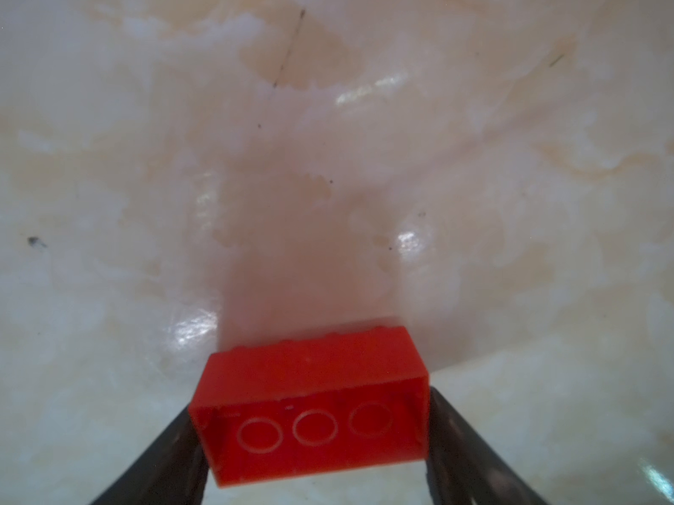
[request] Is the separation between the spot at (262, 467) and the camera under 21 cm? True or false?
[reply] True
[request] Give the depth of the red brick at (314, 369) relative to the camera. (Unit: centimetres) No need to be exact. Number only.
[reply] 8
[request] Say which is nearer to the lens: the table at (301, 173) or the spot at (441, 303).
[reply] table at (301, 173)
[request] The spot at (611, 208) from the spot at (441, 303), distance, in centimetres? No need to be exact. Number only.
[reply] 6
